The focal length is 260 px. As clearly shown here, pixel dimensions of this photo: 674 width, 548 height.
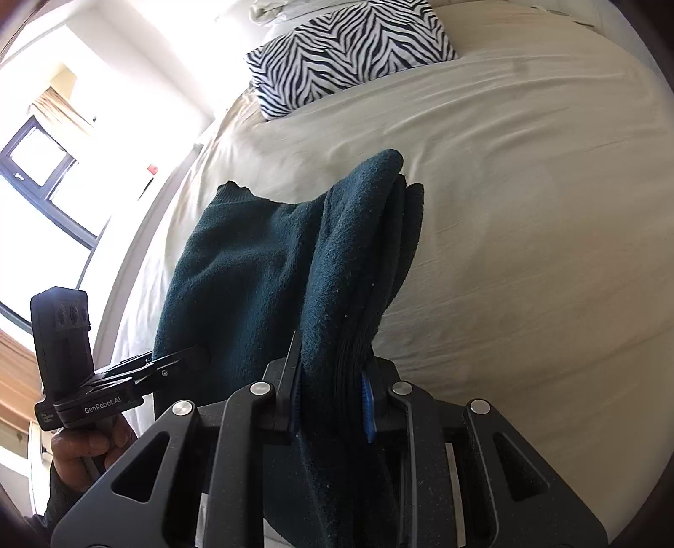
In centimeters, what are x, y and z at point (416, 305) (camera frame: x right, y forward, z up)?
(6.3, 18.6, -2.5)

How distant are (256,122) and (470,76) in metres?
0.625

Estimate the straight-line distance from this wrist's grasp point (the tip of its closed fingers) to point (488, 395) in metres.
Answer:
0.107

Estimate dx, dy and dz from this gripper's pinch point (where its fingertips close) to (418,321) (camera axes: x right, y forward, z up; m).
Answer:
(0.062, 0.051, 0.000)

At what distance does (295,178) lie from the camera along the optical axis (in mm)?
367

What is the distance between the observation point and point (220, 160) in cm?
63.4

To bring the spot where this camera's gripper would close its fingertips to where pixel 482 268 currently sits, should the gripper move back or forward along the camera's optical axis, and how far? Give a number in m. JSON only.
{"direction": "forward", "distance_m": 0.044}

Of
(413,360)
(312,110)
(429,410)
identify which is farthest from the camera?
(312,110)

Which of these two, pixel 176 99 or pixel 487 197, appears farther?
pixel 176 99

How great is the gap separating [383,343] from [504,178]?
194 mm

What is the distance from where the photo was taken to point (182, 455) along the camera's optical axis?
43 millimetres

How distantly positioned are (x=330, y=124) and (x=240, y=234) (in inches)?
13.88

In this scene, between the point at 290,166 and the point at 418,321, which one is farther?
the point at 290,166

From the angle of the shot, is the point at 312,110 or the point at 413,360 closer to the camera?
the point at 413,360

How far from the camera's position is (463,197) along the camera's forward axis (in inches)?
8.39

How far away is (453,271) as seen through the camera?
185 millimetres

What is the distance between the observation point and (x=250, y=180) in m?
0.447

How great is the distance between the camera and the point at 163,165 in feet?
6.620

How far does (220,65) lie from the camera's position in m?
1.476

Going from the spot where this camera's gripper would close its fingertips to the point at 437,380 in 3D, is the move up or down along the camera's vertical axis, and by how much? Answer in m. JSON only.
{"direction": "down", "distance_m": 0.036}

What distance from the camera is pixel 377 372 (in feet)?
0.269

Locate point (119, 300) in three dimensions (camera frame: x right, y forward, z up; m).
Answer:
(-1.249, 1.138, -0.168)

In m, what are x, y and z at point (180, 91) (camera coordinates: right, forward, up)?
(-1.396, 1.639, 1.661)

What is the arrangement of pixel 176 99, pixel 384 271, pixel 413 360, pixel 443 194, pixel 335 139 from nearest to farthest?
pixel 384 271 → pixel 413 360 → pixel 443 194 → pixel 335 139 → pixel 176 99

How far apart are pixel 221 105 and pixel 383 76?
2058mm

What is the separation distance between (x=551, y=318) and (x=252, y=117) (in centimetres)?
95.9

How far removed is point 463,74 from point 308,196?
40.3 cm
